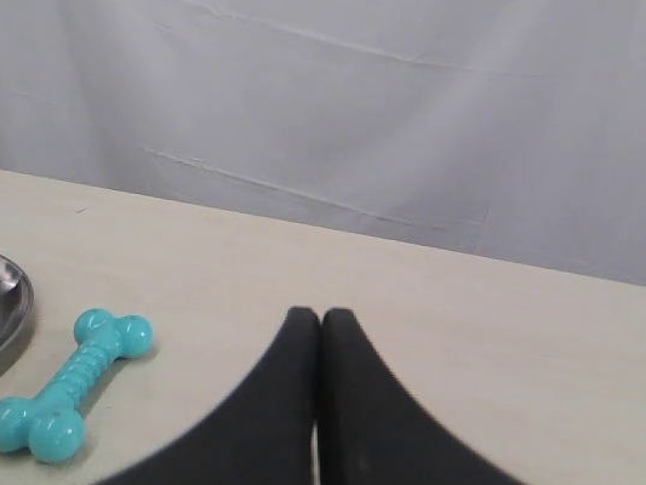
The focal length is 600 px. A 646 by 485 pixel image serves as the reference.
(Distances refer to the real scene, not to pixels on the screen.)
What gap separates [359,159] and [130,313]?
634 mm

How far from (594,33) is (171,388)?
0.84m

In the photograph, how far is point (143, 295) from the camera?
0.54 m

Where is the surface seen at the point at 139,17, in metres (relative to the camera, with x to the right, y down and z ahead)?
(-0.313, -0.385, 0.996)

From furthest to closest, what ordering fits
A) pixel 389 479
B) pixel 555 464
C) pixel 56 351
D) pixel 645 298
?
pixel 645 298 > pixel 56 351 > pixel 555 464 > pixel 389 479

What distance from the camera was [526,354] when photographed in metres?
0.54

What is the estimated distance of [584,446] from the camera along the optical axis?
1.455 feet

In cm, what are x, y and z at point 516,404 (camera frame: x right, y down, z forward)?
(14.8, 12.3, 47.6)

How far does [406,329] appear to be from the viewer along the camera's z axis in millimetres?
546

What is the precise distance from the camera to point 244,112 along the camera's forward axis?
1.05 metres

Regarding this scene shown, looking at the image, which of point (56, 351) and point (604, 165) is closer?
point (56, 351)

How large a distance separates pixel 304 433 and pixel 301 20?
0.99 m

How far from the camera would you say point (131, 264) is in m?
0.59

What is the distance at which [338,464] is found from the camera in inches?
3.05

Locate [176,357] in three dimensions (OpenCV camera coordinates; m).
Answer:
(-0.114, 0.089, 0.470)

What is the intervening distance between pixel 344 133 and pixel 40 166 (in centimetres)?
58.4

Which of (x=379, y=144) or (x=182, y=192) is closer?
(x=379, y=144)

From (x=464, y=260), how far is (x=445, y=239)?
0.43 m

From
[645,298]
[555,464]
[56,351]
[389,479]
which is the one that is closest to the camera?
[389,479]

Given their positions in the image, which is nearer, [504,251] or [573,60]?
[573,60]

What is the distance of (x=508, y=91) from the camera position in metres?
0.98

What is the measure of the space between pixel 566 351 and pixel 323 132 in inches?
24.50

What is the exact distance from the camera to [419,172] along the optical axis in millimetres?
1063
